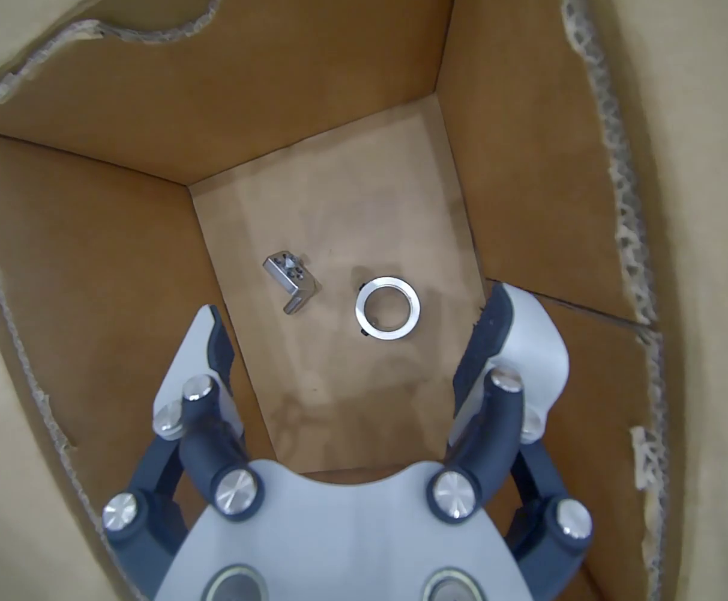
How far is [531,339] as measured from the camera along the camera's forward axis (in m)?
0.080

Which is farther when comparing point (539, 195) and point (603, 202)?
point (539, 195)

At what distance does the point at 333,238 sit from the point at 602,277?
18.2 cm

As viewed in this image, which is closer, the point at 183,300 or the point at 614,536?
the point at 614,536

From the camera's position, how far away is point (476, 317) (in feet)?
0.747

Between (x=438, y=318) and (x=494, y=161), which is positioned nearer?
(x=494, y=161)

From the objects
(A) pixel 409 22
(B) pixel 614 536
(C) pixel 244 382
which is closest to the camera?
(B) pixel 614 536

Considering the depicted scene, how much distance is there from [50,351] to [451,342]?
0.243 m

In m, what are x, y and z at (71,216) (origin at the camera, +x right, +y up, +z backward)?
(-0.161, 0.046, -0.142)

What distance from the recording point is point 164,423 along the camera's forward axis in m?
0.078

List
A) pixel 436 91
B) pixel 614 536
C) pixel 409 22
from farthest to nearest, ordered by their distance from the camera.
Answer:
pixel 436 91 > pixel 409 22 > pixel 614 536

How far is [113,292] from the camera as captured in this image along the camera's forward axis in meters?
0.157

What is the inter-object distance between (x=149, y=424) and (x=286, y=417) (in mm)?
123

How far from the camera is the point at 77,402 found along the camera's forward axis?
127mm

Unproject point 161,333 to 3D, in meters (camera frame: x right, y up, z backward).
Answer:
(-0.136, -0.023, -0.183)

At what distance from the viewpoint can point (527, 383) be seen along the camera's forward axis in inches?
3.05

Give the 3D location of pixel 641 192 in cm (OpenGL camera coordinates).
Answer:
(6.9, 2.7, -6.8)

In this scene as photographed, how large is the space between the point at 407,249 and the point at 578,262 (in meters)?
0.138

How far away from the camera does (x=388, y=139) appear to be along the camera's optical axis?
8.38 inches

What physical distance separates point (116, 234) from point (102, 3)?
0.406 ft

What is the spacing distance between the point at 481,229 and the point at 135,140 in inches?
8.81

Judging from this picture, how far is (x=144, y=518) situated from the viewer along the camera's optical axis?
6.1 centimetres

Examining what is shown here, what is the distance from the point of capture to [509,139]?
0.119m
